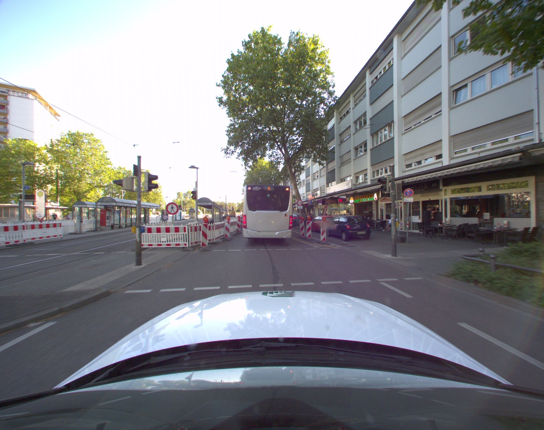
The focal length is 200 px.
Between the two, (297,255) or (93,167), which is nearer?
(297,255)

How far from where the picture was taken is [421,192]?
1442 cm

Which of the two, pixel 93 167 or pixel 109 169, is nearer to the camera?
pixel 93 167

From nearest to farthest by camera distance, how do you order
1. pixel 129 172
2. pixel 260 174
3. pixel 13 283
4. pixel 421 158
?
pixel 13 283
pixel 421 158
pixel 260 174
pixel 129 172

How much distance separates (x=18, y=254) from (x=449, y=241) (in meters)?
19.6

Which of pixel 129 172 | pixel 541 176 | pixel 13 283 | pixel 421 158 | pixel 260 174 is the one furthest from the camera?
pixel 129 172

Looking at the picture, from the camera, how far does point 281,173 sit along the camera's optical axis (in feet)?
87.7

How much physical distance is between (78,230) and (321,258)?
18701mm

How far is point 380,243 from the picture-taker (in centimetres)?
1078

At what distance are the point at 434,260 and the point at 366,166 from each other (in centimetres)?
1518

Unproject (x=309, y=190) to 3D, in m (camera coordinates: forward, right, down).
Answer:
(37.97, 6.35, -4.20)

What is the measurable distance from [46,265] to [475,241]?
17.3 metres

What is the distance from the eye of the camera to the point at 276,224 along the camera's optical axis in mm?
9940

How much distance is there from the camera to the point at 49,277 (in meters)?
5.07

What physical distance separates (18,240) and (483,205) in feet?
94.7

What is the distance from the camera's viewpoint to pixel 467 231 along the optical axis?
1006cm

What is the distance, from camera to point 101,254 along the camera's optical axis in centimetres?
820

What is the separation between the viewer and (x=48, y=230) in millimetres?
13806

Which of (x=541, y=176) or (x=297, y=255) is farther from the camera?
(x=541, y=176)

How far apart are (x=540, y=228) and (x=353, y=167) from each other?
15696 millimetres

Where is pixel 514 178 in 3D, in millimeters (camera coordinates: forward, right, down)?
(9261, 10859, -1585)

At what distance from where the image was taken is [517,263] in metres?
3.96

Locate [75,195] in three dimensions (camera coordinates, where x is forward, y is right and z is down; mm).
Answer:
(42129, -41509, -3786)
